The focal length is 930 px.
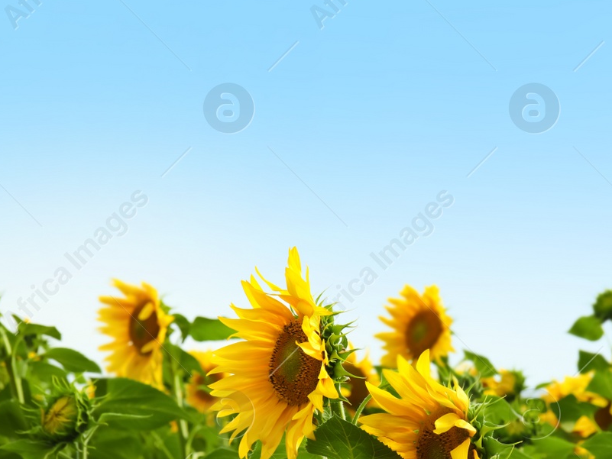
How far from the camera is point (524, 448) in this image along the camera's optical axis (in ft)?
7.53

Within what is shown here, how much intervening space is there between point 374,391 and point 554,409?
1.98 meters

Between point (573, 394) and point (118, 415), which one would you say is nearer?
point (118, 415)

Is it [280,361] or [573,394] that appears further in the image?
[573,394]

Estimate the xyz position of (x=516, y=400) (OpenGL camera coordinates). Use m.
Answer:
(0.74, -0.61, -3.24)

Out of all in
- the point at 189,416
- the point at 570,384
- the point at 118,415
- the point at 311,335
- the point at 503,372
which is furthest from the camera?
the point at 570,384

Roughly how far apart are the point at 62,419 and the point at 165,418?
402mm

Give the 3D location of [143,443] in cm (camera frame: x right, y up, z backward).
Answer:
(-51, -68, -299)

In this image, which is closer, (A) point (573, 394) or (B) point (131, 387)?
(B) point (131, 387)

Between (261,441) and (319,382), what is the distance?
0.83 feet

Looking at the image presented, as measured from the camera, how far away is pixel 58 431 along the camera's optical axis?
231cm

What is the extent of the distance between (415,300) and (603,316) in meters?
0.72

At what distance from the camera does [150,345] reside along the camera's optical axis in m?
3.25

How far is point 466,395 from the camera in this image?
1533mm

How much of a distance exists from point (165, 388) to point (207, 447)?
1.58 feet

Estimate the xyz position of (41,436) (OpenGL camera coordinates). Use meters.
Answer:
(-0.64, -0.51, -2.33)

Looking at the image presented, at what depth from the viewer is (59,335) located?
115 inches

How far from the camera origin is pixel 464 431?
4.98 ft

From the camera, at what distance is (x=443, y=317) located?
3.38 m

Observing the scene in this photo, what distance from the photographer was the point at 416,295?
3537 mm

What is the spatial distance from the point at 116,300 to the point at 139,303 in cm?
12

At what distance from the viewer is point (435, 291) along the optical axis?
3377mm

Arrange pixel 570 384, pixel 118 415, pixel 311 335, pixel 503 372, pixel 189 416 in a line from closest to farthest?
pixel 311 335 → pixel 118 415 → pixel 189 416 → pixel 503 372 → pixel 570 384
